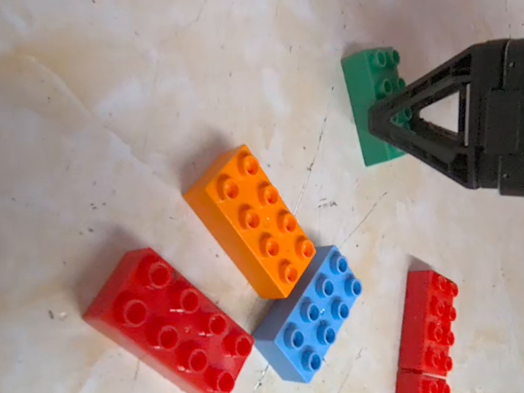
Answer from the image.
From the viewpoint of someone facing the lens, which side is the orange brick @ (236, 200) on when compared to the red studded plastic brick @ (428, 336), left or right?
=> right
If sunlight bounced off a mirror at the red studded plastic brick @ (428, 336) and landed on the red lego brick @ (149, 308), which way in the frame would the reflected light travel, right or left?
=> left
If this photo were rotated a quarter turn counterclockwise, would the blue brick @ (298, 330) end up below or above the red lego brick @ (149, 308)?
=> above
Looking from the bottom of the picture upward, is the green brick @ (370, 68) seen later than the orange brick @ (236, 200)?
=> yes
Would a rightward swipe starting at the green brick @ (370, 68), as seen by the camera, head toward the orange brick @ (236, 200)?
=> no
